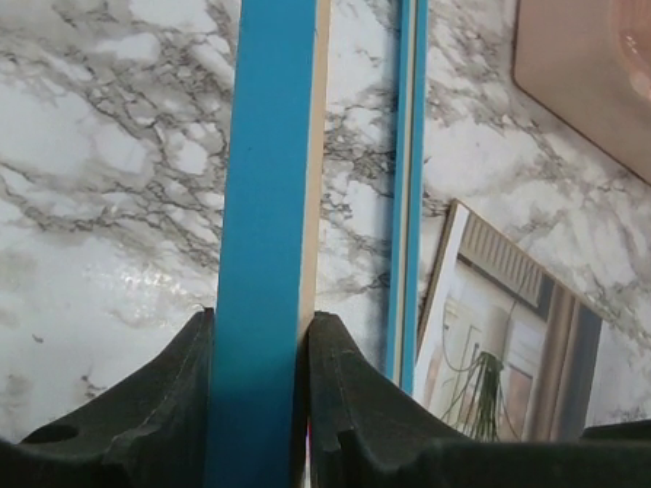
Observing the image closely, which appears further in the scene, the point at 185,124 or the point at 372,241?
the point at 372,241

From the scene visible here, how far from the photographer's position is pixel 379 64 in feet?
1.545

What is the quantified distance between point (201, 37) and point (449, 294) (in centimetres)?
28.8

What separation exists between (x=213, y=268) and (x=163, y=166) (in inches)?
2.76

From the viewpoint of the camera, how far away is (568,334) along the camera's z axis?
62.5 centimetres

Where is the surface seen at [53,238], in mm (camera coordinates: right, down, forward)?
(-146, -3, 298)

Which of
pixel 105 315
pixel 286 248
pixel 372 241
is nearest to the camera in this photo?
pixel 286 248

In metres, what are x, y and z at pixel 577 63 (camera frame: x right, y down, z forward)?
(0.229, -0.164, 0.534)

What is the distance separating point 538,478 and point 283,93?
0.380 ft

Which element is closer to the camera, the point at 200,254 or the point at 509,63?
the point at 200,254

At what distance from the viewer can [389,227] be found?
0.461m

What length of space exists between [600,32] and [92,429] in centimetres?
55.2

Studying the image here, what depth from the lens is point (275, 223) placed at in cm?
12.9

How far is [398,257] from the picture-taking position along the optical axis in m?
0.446

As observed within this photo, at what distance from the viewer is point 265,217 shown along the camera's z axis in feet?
0.422

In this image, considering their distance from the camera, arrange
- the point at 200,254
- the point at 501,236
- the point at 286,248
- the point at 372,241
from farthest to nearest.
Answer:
the point at 501,236 → the point at 372,241 → the point at 200,254 → the point at 286,248

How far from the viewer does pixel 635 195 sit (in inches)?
30.01

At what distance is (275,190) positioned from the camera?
13.0cm

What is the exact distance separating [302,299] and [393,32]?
16.15 inches

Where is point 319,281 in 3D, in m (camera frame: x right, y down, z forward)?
(-0.005, 0.027, 0.410)

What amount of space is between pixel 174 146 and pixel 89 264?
0.090m

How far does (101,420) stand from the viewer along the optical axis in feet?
0.254

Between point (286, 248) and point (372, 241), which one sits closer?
point (286, 248)
